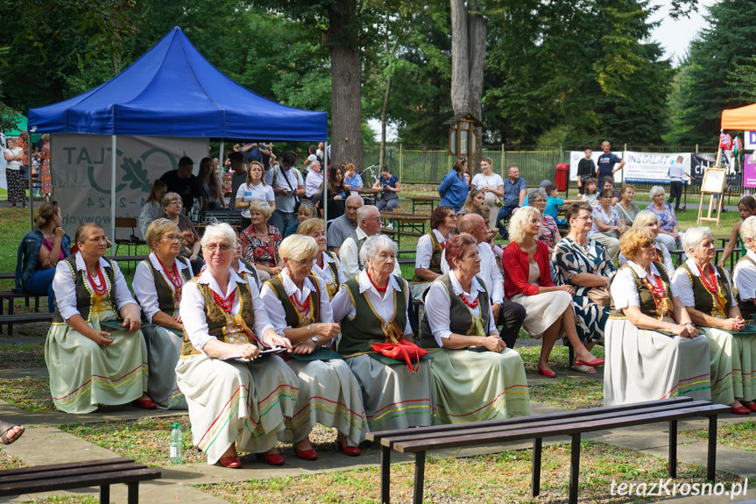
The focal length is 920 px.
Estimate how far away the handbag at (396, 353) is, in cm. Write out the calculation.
Opposite edges: (373, 343), (418, 369)
Physical size ≈ 32.5 cm
Size in the image = √((418 − 373)² + (369 − 343)²) = 52 px
Distance from the camera = focal length × physical size / size in the image = 920 × 32.5 / 52 = 575.0 cm
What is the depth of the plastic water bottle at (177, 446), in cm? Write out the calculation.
Opposite edges: (176, 422), (176, 464)
Physical size ≈ 24.0 cm
Size in the image = 464 − 422 = 42 px
Distance from the camera = focal length × physical size / size in the image = 920 × 24.0 / 42 = 525.7 cm
